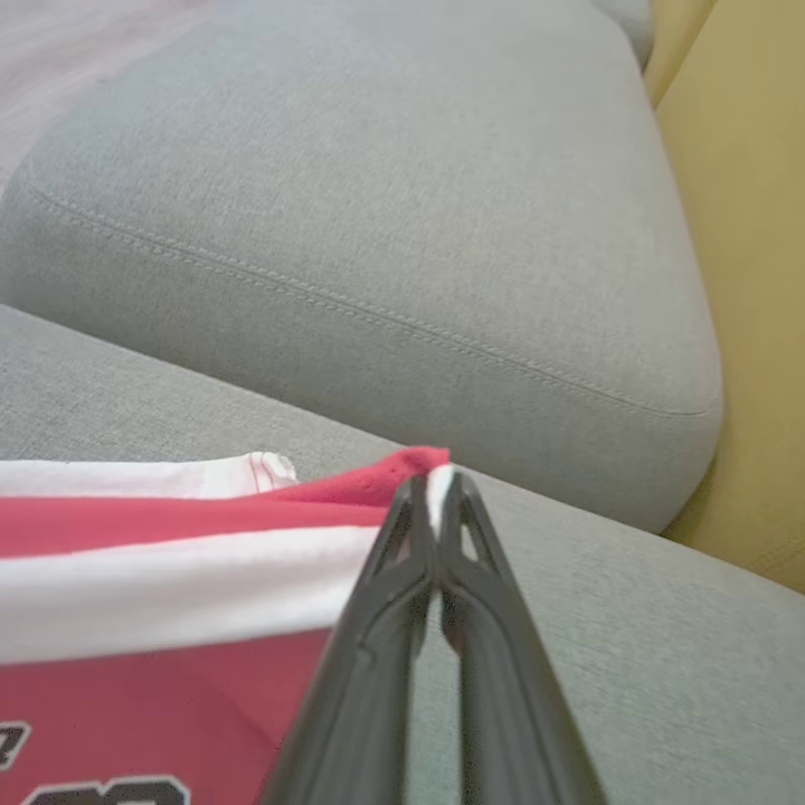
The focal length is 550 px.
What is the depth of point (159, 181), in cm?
36.3
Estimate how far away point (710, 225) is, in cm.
62.1
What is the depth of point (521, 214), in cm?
45.5
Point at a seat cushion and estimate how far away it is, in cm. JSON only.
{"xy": [745, 700], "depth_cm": 23.3}
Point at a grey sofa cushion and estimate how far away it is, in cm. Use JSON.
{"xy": [352, 214], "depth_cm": 38.9}
